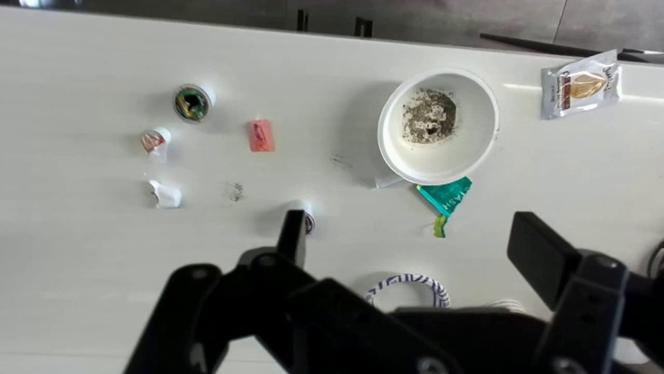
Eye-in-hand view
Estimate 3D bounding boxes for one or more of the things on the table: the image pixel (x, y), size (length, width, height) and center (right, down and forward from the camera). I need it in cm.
small open can: [193, 103]; [4.4, 4.4, 4.7]; [-17.2, -11.2, 48.7] cm
white bowl: [449, 160]; [15.0, 14.3, 5.0]; [13.5, -8.1, 50.5] cm

